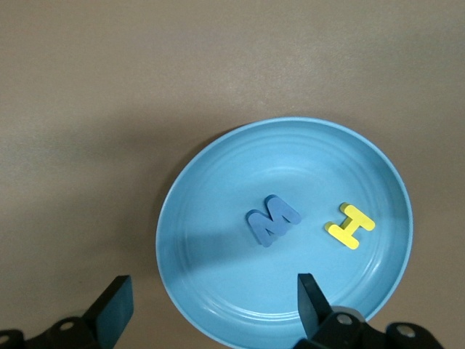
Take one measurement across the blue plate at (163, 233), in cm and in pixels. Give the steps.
Physical span: about 19.5 cm
Edges: (161, 275), (405, 187)
Apparent span = sqrt((405 - 161)^2 + (275 - 187)^2) = 259 px
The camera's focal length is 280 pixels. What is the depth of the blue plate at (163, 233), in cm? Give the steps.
Depth = focal length * physical span / apparent span = 280 * 19.5 / 259 = 21.1 cm
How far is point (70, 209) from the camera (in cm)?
22.5
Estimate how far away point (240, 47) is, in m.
0.205
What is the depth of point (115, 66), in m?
0.203
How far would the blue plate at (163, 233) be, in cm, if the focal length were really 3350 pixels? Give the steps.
Depth = focal length * physical span / apparent span = 3350 * 19.5 / 259 = 252.2 cm
